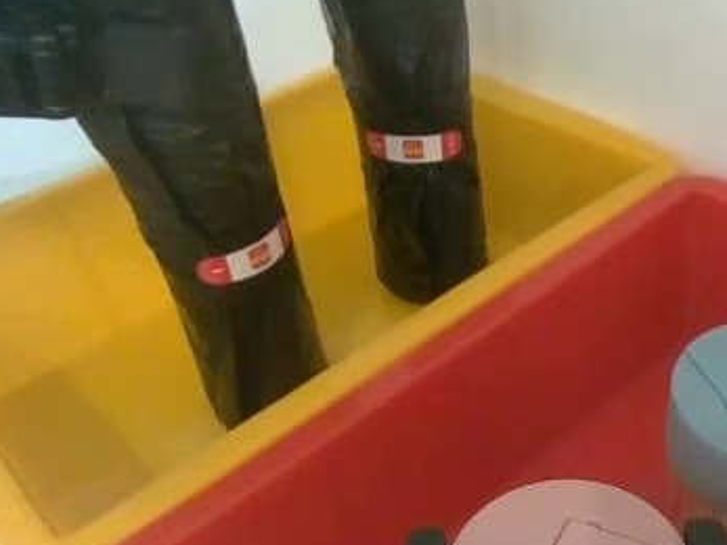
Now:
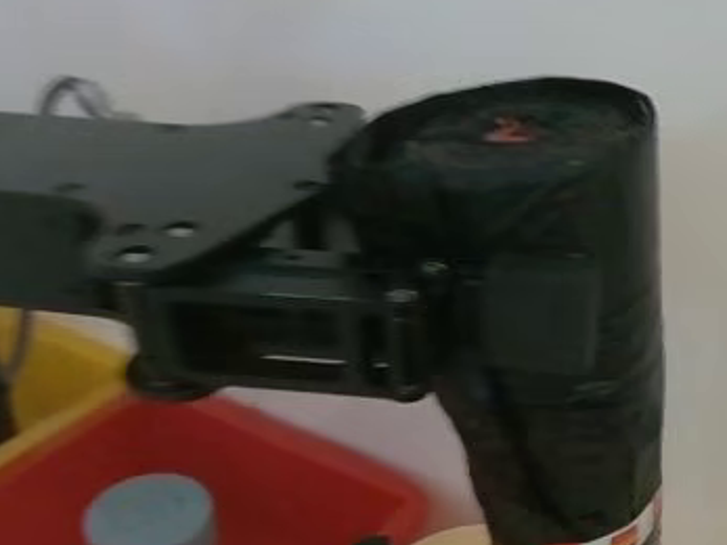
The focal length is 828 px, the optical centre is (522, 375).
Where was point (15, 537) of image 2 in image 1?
[517, 398]
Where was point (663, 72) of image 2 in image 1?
out of view
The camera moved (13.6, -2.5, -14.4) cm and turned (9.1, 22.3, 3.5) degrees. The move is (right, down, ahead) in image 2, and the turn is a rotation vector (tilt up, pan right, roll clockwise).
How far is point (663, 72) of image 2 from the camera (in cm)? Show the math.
Same point in image 1: out of view, so can't triangulate
Depth ≈ 26.5 cm
